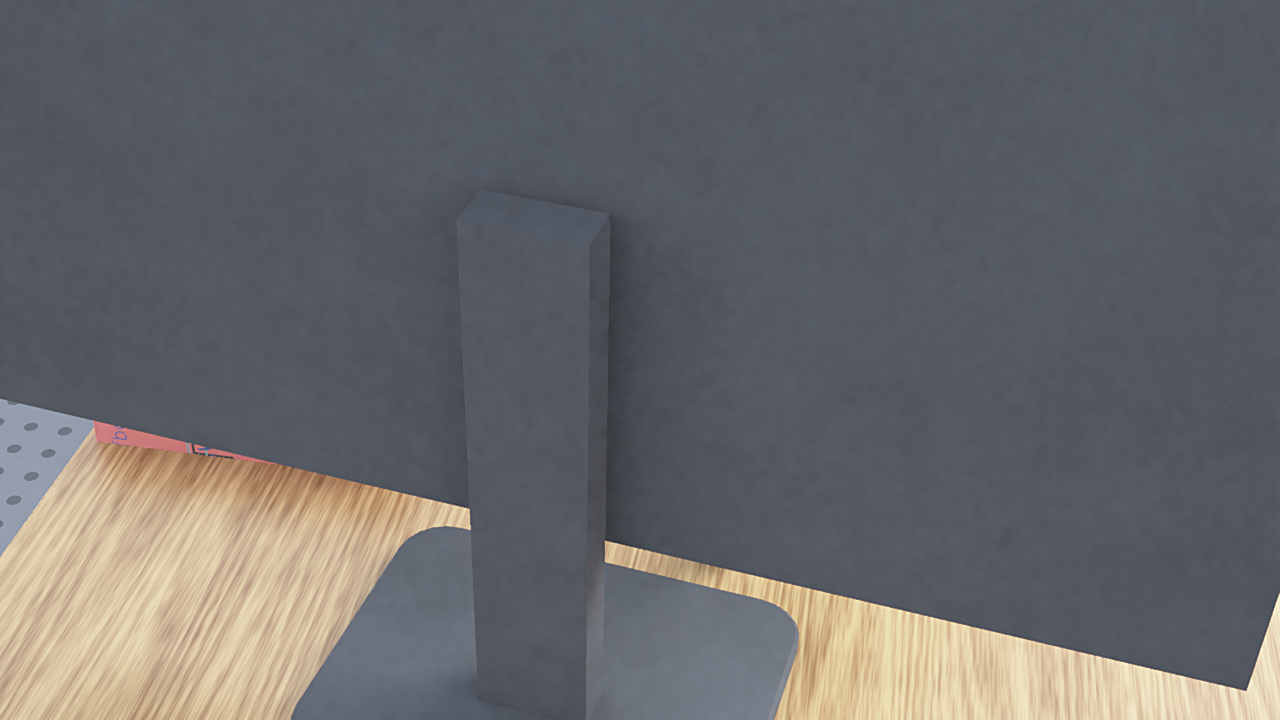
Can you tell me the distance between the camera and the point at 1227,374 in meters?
0.618

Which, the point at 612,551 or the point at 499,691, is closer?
the point at 499,691

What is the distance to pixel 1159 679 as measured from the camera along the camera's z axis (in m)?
0.848

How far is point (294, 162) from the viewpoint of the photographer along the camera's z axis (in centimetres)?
69.8

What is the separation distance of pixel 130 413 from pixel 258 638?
0.134m

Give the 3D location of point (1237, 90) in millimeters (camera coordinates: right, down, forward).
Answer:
(199, -90, 558)

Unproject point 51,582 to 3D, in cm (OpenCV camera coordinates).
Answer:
(-31.0, 11.7, 88.5)

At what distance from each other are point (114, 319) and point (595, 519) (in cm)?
24.6

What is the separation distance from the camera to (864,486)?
700 mm

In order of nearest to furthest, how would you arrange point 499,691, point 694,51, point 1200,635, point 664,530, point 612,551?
point 694,51, point 1200,635, point 664,530, point 499,691, point 612,551

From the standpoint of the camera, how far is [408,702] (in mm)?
810

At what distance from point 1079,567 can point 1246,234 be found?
0.168 meters

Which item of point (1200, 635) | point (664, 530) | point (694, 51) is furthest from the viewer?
point (664, 530)

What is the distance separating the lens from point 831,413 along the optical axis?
0.684 metres

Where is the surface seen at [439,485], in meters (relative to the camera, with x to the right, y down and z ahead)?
(-0.093, 0.058, 0.776)

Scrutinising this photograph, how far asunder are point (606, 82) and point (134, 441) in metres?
0.470

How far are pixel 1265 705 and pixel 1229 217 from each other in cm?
35.2

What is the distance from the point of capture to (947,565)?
709 millimetres

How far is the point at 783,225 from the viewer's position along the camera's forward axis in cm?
64.1

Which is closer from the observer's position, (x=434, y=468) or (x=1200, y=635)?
(x=1200, y=635)

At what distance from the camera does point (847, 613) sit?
2.891ft

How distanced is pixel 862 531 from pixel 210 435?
0.316 m
